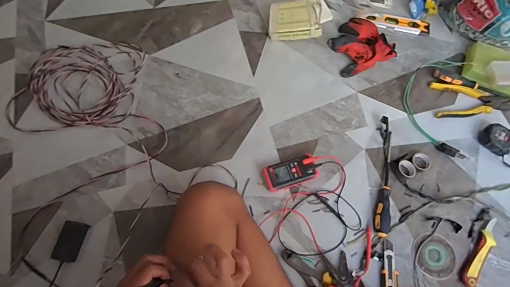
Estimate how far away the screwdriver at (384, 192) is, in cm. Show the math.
Edges: (382, 116), (381, 236)
Physical size parallel to the image plane ~ 27.9 cm
Size in pixels = sqrt((382 - 381)**2 + (236 - 116)**2) = 120 px
Focal length ~ 300 px
Distance = focal length * physical size / size in pixels = 300 * 27.9 / 120 = 69.8 cm
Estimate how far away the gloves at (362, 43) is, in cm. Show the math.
Edges: (340, 73), (395, 47)
Physical size parallel to the image plane ~ 16.8 cm
Size in pixels = sqrt((395 - 340)**2 + (73 - 47)**2) = 61 px
Distance = focal length * physical size / size in pixels = 300 * 16.8 / 61 = 82.6 cm
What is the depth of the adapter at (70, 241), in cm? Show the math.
Edges: (78, 222), (61, 261)
Physical size parallel to the image plane ~ 8.8 cm
Size in pixels = sqrt((78 - 61)**2 + (261 - 222)**2) = 43 px
Distance = focal length * physical size / size in pixels = 300 * 8.8 / 43 = 61.4 cm
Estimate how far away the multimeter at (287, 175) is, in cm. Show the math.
Edges: (264, 181), (315, 165)
Physical size parallel to the image plane ~ 12.4 cm
Size in pixels = sqrt((315 - 264)**2 + (181 - 165)**2) = 53 px
Distance = focal length * physical size / size in pixels = 300 * 12.4 / 53 = 70.2 cm
